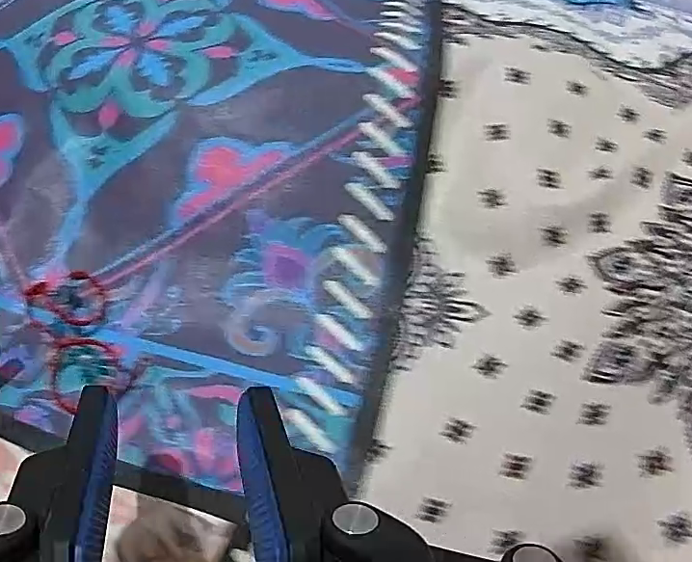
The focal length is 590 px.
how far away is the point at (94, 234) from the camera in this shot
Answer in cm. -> 17.4 cm
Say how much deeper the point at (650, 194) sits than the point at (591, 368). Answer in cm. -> 2.9 cm
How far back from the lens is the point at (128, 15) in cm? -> 19.7 cm
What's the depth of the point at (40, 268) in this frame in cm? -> 16.9 cm
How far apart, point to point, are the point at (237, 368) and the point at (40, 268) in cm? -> 7.1 cm
